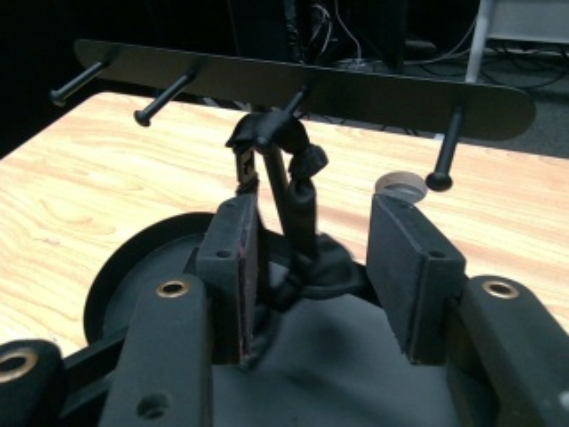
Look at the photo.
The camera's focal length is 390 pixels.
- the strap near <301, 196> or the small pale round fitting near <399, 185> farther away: the small pale round fitting
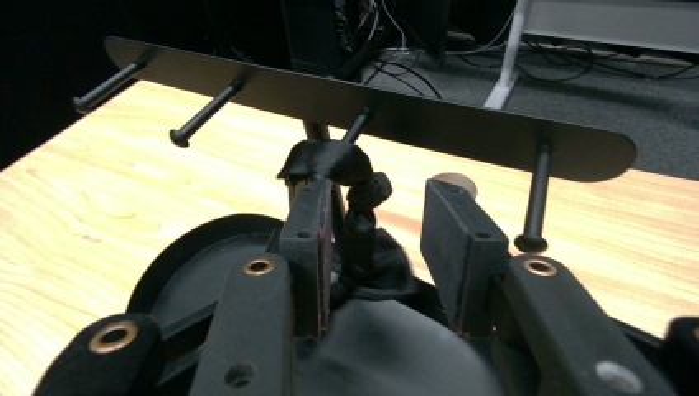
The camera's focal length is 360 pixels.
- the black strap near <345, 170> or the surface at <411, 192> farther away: the surface at <411, 192>
